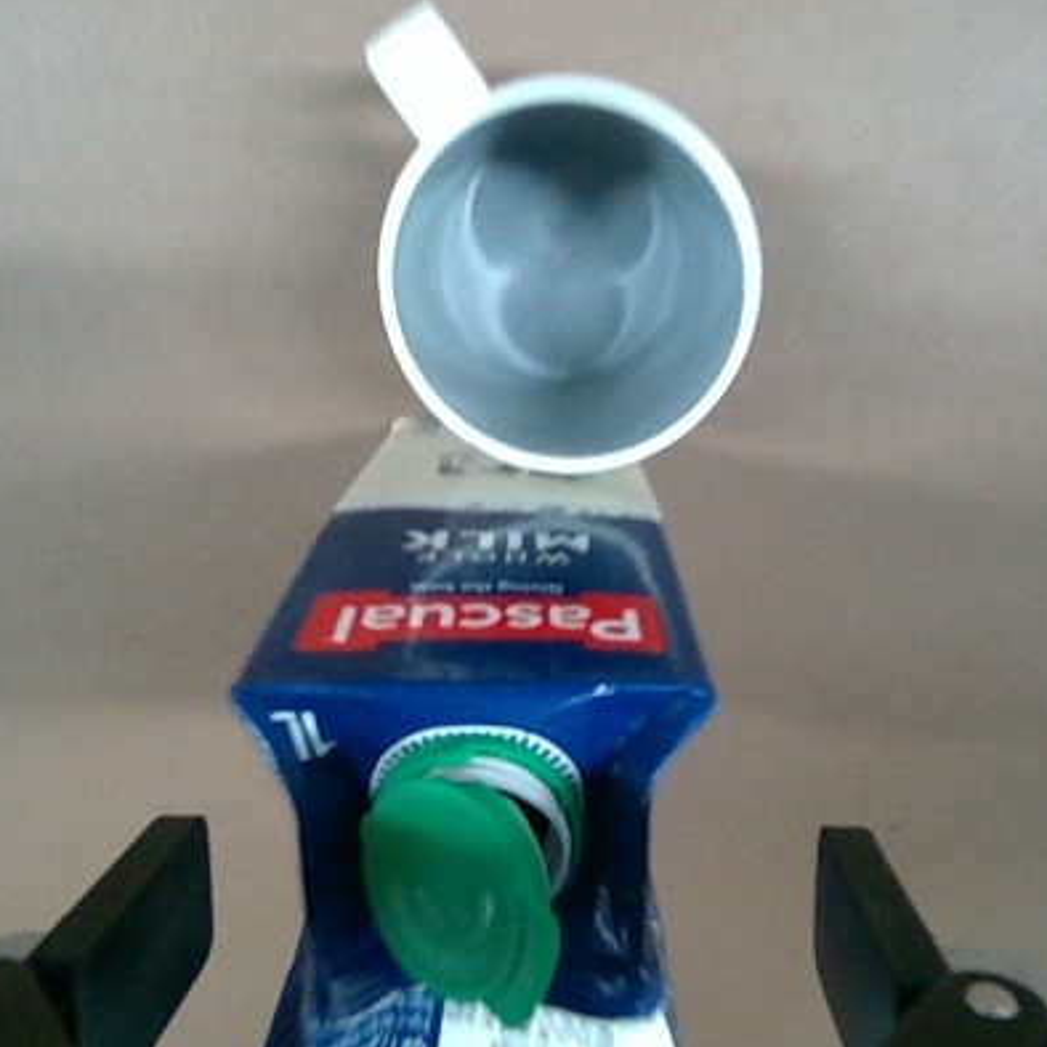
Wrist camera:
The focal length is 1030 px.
Estimate the cup's real width, not how big it looks in the image. Measure in centimeters. Leave out the unit.
Answer: 7.9
I'm trying to tell which is farther from the camera, the cup or the milk.
Answer: cup
Now find how far the cup located at (564, 275) is from the milk located at (482, 748). Measure in centimeters. Leave out the unit.
Answer: 19.0
